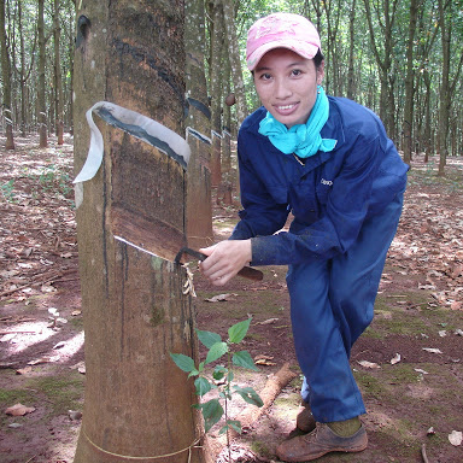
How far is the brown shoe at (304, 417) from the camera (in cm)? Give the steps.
Edges: (305, 402), (305, 433)
Physical size parallel to the image plane ≈ 13.8 cm
Size in the image = 433 - 402 = 31 px
Focal length ≈ 490 px
Distance from the camera = focal length · physical size / size in the image = 490 · 13.8 / 31 = 218.1 cm
